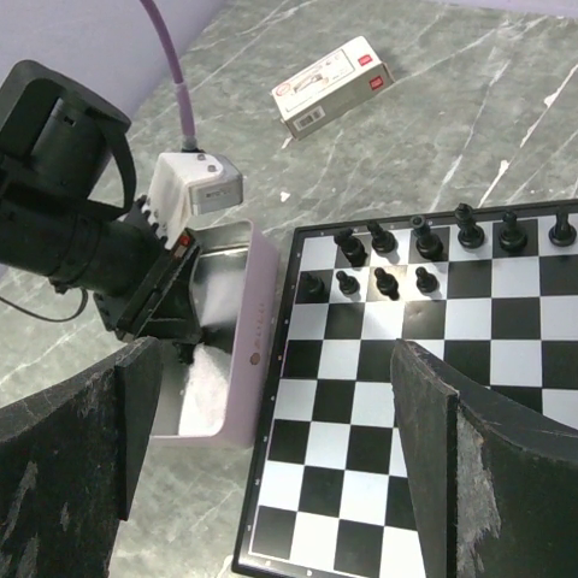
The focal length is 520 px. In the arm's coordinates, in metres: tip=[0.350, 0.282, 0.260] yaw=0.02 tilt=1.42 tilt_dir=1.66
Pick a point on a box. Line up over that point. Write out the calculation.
Box: pixel (348, 77)
Going straight down, the gripper lands at: (441, 485)
Gap right in the image ≈ -0.034 m
Gap up in the image ≈ 0.377 m
Image right, in the arm's axes = (cos(yaw), sin(yaw)) = (cos(0.02), sin(0.02)) = (1.000, 0.020)
Image up, in the arm's axes = (-sin(yaw), cos(yaw)) = (-0.020, 1.000)
Move = gap right × image right + gap up × image up = -0.034 × (1.000, 0.020) + 0.377 × (-0.020, 1.000) = (-0.042, 0.376) m
Target = tip + move = (0.350, 0.282) + (-0.042, 0.376) = (0.308, 0.658) m
Length of the move = √((-0.042)² + 0.376²) = 0.378 m
Lined up before moving (within 0.02 m)? 0.378 ≥ 0.02, so no
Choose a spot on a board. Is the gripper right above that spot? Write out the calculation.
Board: pixel (550, 319)
Going straight down, the gripper lands at: (441, 485)
Gap right in the image ≈ 0.087 m
Gap up in the image ≈ 0.098 m
Image right, in the arm's axes = (cos(yaw), sin(yaw)) = (cos(0.02), sin(0.02)) = (1.000, 0.020)
Image up, in the arm's axes = (-sin(yaw), cos(yaw)) = (-0.020, 1.000)
Move = gap right × image right + gap up × image up = 0.087 × (1.000, 0.020) + 0.098 × (-0.020, 1.000) = (0.085, 0.100) m
Target = tip + move = (0.350, 0.282) + (0.085, 0.100) = (0.435, 0.382) m
Length of the move = √(0.085² + 0.100²) = 0.131 m
Lined up (within 0.02 m)? 0.131 ≥ 0.02, so no
